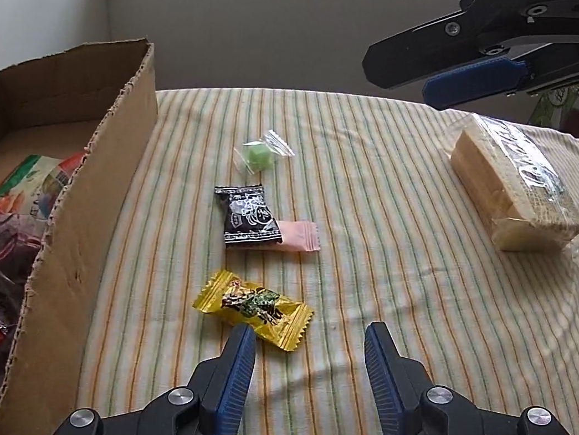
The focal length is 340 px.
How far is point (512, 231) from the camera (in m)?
0.19
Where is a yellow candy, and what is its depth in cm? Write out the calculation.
Location: (277, 319)
Edges: (206, 285), (303, 331)
Apparent span = √((303 − 206)² + (331 − 285)²) = 107 px
True span ≈ 4.8 cm
Depth = focal length × true span ÷ apparent span = 340 × 4.8 ÷ 107 = 15.3 cm
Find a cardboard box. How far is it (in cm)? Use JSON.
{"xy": [50, 106], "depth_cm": 20.3}
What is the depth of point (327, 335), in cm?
14.9
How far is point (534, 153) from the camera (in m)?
0.22
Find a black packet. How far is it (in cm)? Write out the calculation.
Location: (250, 221)
Edges: (224, 219), (269, 210)
Apparent span = √((269 − 224)² + (219 − 210)²) = 46 px
True span ≈ 2.4 cm
Depth = focal length × true span ÷ apparent span = 340 × 2.4 ÷ 46 = 17.7 cm
